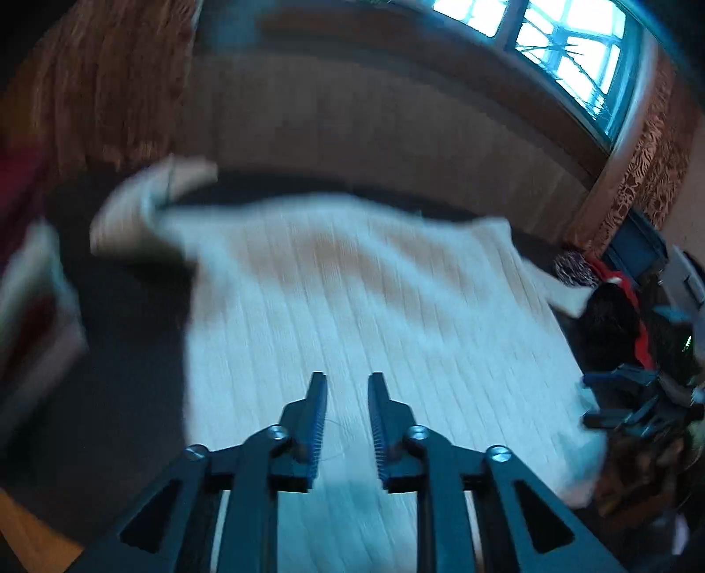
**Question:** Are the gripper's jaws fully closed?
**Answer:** No, there is a gap between the jaws.

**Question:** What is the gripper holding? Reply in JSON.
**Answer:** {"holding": null}

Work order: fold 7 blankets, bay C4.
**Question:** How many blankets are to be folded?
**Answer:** The work order says to fold 7 blankets.

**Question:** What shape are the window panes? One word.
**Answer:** Rectangular

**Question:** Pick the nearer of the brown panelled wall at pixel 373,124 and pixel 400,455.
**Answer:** Pixel 400,455 sits closer.

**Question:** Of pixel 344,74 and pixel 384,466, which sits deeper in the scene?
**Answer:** Pixel 344,74 is deeper.

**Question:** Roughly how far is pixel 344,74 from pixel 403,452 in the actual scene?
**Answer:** Estimated: 28.1 in.

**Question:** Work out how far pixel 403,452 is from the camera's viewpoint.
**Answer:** Maybe 2.7 in.

